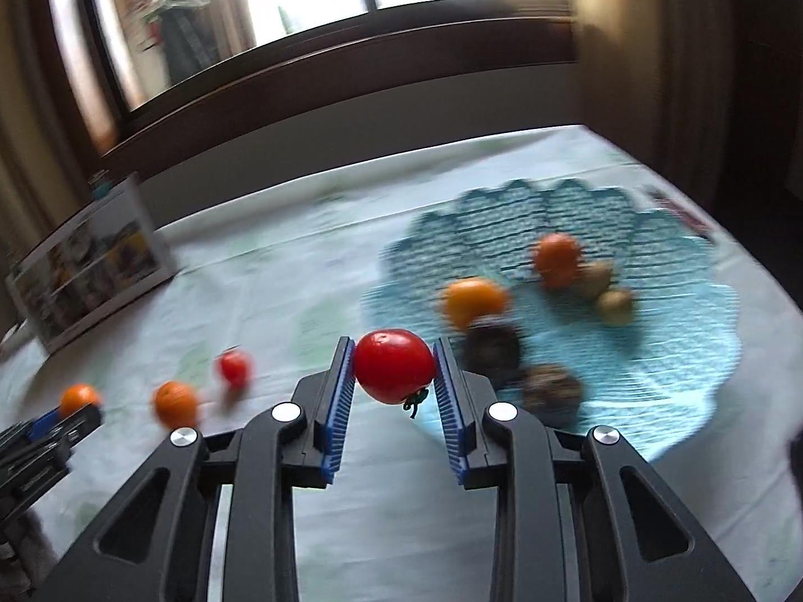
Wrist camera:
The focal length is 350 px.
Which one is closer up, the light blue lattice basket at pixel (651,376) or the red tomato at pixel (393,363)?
The red tomato
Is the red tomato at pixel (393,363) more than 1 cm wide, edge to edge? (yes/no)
Yes
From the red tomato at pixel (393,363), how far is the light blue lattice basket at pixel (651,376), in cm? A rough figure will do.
16 cm
